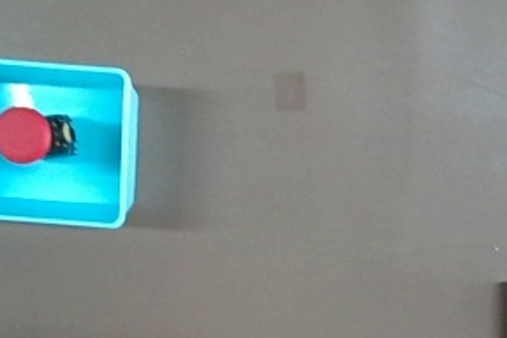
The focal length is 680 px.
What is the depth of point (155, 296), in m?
0.560
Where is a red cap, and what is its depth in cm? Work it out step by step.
Pixel: (23, 132)
Opposite edges: (22, 108), (22, 162)
Apparent span = 162 − 108 = 54 px
True span ≈ 3.6 cm
Depth = focal length × true span ÷ apparent span = 680 × 3.6 ÷ 54 = 45.3 cm
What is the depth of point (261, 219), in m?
0.552
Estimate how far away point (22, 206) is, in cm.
51.6
